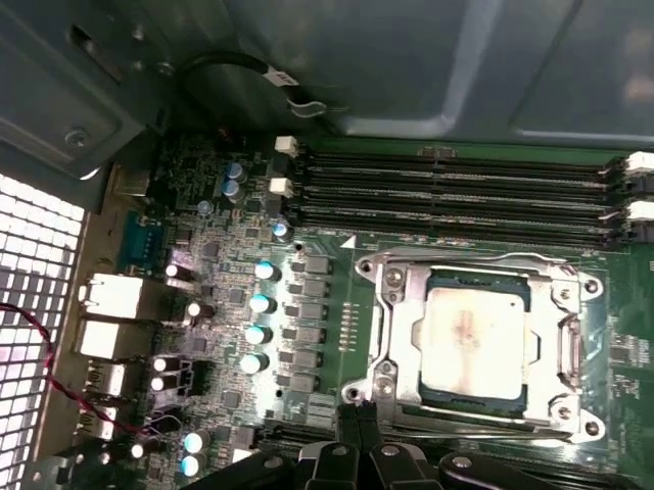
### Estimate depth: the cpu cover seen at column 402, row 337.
Approx. 170 mm.

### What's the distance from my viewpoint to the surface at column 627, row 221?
Approx. 159 mm.

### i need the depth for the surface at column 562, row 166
Approx. 176 mm.

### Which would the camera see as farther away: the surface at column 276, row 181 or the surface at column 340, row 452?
The surface at column 276, row 181.

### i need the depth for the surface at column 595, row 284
Approx. 168 mm.

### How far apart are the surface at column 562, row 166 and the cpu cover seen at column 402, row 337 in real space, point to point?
Approx. 103 mm.

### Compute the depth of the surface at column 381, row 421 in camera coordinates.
Approx. 166 mm.

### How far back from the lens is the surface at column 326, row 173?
Approx. 192 mm.

